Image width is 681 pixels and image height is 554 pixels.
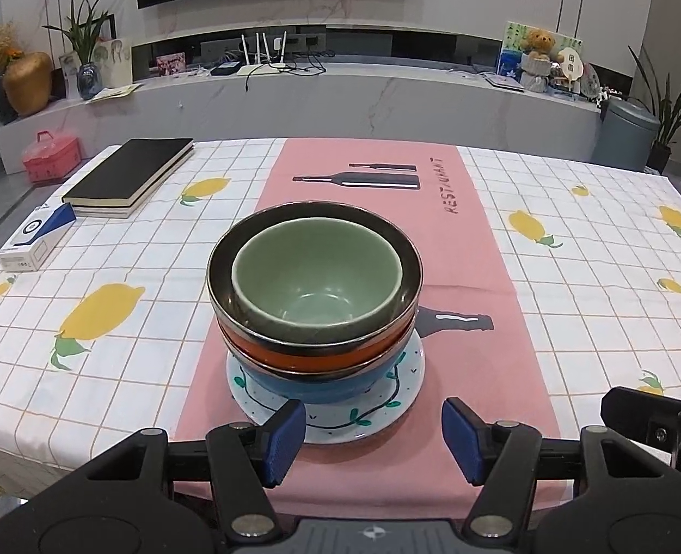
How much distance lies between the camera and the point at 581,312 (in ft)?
1.240

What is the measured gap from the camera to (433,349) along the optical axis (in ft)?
1.126

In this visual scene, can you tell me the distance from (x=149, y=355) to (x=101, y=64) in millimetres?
2039

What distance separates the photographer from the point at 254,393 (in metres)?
0.279

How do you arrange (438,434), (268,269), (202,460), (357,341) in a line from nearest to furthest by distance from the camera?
1. (202,460)
2. (357,341)
3. (268,269)
4. (438,434)

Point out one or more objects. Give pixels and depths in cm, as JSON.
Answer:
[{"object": "counter", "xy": [589, 252], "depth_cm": 46.1}, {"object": "patterned plate", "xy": [410, 377], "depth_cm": 29.0}]

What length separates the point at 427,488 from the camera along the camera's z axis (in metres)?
0.249

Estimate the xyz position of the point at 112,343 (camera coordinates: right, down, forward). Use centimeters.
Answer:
(-22.3, 6.0, 34.8)

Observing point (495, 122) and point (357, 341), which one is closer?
point (357, 341)

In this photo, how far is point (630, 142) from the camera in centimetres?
132.1

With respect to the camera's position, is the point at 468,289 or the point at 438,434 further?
the point at 468,289

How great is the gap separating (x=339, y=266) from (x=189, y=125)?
5.617 ft

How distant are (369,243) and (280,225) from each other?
60 millimetres

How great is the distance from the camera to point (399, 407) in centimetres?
27.0

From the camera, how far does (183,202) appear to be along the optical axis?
536mm

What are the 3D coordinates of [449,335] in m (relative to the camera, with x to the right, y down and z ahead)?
(0.098, 0.053, 0.356)

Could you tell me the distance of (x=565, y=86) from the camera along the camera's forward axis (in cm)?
153.4

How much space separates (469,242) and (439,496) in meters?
0.306
